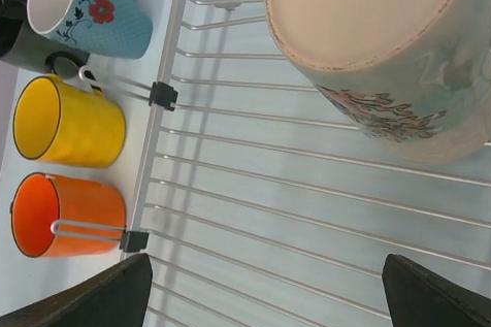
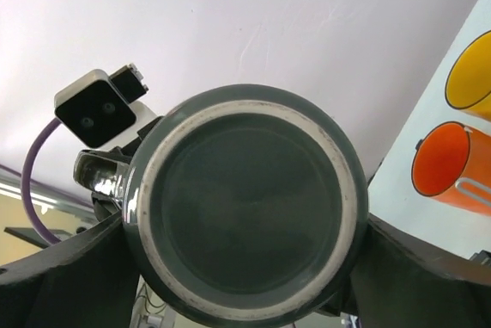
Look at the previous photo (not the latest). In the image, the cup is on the left.
